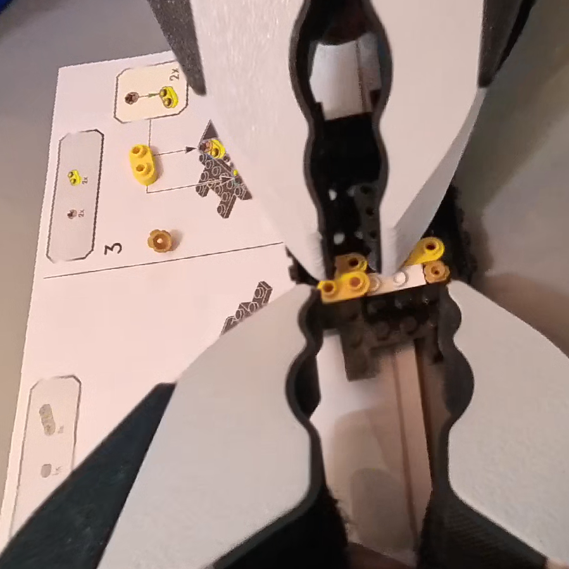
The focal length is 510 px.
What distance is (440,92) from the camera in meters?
0.120

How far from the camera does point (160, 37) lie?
0.769 feet

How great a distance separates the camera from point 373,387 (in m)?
0.146

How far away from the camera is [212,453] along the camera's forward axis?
0.081 metres

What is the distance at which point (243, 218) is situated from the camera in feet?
0.604

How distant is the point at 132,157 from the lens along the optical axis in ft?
0.661
